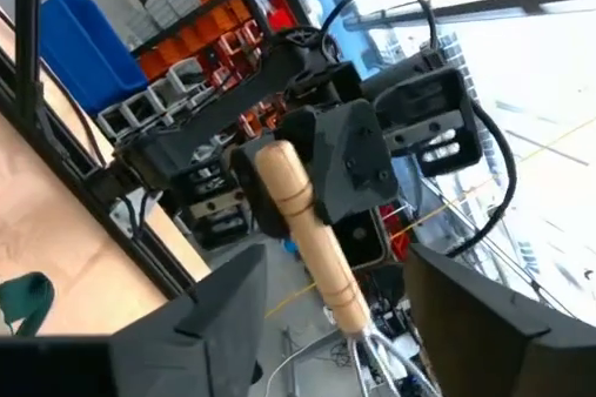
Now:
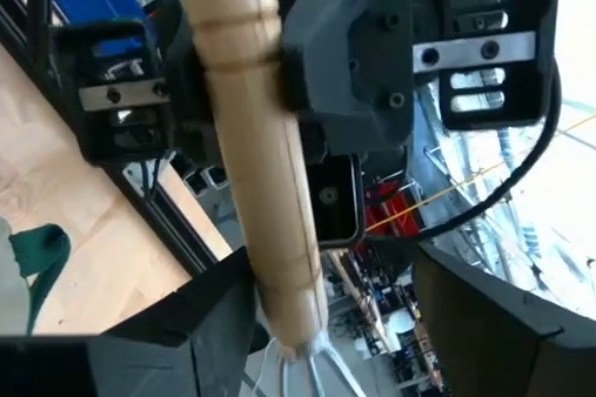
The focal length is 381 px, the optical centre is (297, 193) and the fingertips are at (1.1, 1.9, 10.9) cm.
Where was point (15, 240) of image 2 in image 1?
[0, 290]
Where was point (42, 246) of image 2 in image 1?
[27, 293]
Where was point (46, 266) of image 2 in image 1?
[30, 311]
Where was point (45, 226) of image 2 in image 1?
[29, 274]
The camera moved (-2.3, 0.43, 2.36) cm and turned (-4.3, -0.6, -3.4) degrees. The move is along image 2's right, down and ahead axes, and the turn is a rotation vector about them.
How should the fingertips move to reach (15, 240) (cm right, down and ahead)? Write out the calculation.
Same point in image 1: (0, 290)
Lens distortion: small
Without the rotation = (0, 290) rotated by (4.3, 0.6, 3.4) degrees = (6, 242)
Shift in x = 6 - 15 = -9 px, too small to triangulate
Depth ~ 21.5 cm
Right of the camera ~ -16.1 cm
Down from the camera ~ 2.7 cm
From the fingertips = (right, down, depth) - fingertips = (-16.1, 2.7, 21.5) - (1.1, 1.9, 10.9) = (-17.2, 0.8, 10.6) cm
Between the fingers? no
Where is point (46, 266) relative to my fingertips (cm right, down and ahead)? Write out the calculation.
Same point in image 1: (30, 311)
Lens distortion: small
Without the rotation = (30, 311) rotated by (4.3, 0.6, 3.4) degrees = (35, 264)
Shift in x = 35 - 46 = -11 px
Pixels from centre = 35 - 297 = -262 px
Depth = (focal length * move right - pixels from centre * move ahead) / shift = (381 * (-2.3) - (-262) * 2.36) / (-11) = (-876.3 - (-618.32)) / (-11) = -257.98 / (-11) = 23.5 cm
Right of the camera ~ -15.7 cm
Down from the camera ~ 4.5 cm
From the fingertips = (right, down, depth) - fingertips = (-15.7, 4.5, 23.5) - (1.1, 1.9, 10.9) = (-16.8, 2.6, 12.6) cm
Between the fingers? no
